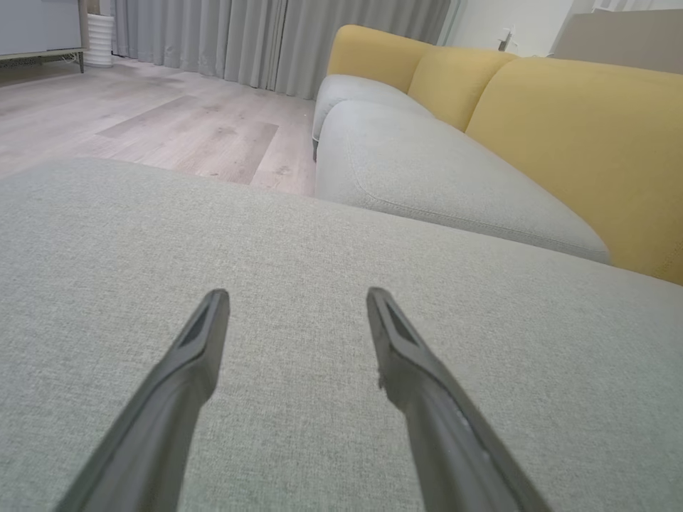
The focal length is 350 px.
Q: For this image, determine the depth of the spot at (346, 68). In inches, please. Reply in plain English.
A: The depth of the spot at (346, 68) is 104.9 in.
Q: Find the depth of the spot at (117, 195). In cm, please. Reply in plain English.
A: From where the picture was taken, the spot at (117, 195) is about 33.2 cm away.
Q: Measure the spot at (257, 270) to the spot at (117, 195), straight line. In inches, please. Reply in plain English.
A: distance from the spot at (257, 270) to the spot at (117, 195) is roughly 7.3 in
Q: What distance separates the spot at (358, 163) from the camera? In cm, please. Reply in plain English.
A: The range from the camera to the spot at (358, 163) is 77.6 cm.
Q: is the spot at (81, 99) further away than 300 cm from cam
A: no
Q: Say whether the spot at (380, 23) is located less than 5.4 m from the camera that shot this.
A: yes
